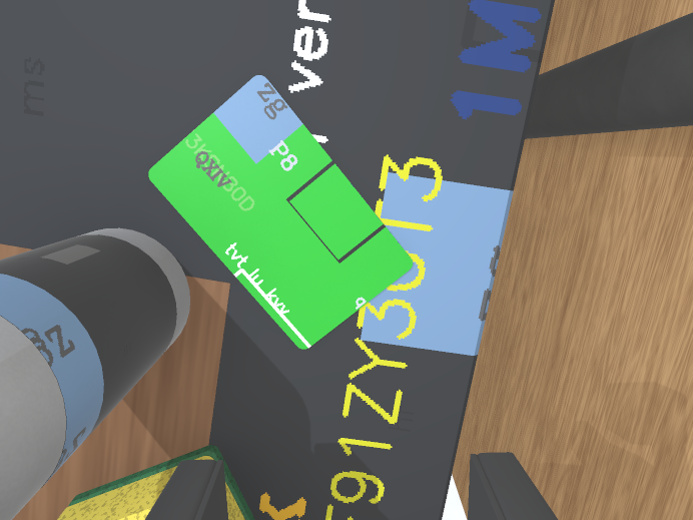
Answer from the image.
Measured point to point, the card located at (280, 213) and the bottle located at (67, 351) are 0.086 meters apart.
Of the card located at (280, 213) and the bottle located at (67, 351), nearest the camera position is the bottle.
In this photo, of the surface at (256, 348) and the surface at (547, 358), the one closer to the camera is the surface at (256, 348).
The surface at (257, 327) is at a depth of 0.183 meters.
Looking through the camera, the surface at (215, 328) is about 0.183 meters away.
